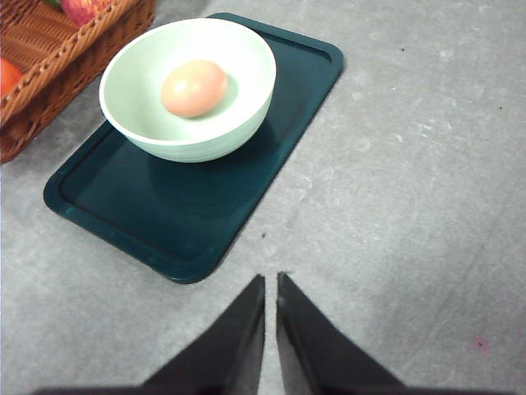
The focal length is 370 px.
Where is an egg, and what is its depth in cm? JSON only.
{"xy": [193, 88], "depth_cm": 30.1}
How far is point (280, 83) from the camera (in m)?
0.35
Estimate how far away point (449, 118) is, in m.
0.33
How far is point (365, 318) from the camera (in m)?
0.25
